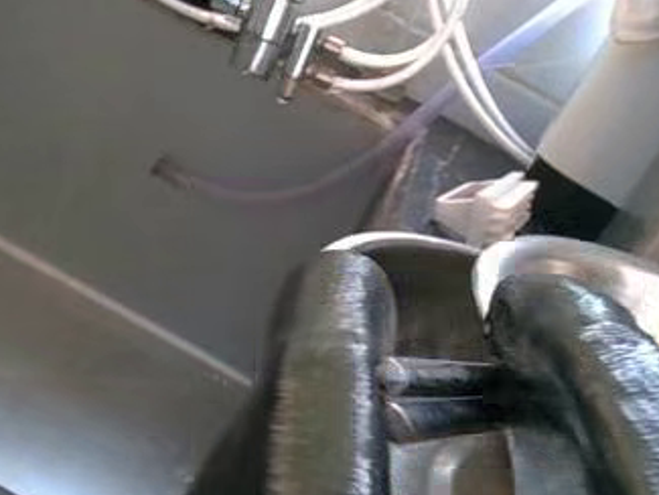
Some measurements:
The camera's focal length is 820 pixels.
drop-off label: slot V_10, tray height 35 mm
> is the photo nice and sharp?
no, it's soft and a bit blurry
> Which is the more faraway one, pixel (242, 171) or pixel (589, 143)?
Pixel (242, 171)
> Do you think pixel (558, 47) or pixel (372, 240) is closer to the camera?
Pixel (372, 240)
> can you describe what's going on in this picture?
two shiny dark gripper fingers reach in from the bottom, over what look like rounded metal containers. behind them is a grey surface with a clear tube lying across it, and some thin white hoses join metal fittings at the top. a pale, ridged plastic-looking piece sits just beyond the containers.
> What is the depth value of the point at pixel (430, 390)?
About 85 millimetres
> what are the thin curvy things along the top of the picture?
white hoses or tubes
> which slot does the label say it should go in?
V_10
